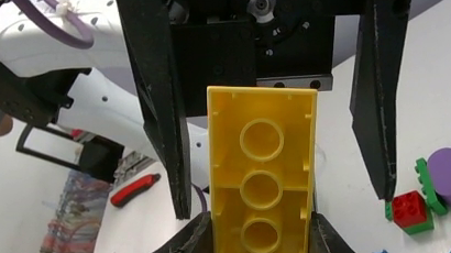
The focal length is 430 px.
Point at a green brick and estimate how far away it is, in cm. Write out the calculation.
Position in the image: (433, 200)
Endpoints: (416, 160), (441, 215)
Size in the image = sqrt((441 - 416)**2 + (215 - 160)**2) = 60 px
Actual size ~ 7.0 cm
Distance = focal length * actual size / size in the image = 430 * 7.0 / 60 = 50.2 cm
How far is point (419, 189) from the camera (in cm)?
52.5
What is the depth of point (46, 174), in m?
2.378
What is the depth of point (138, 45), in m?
0.170
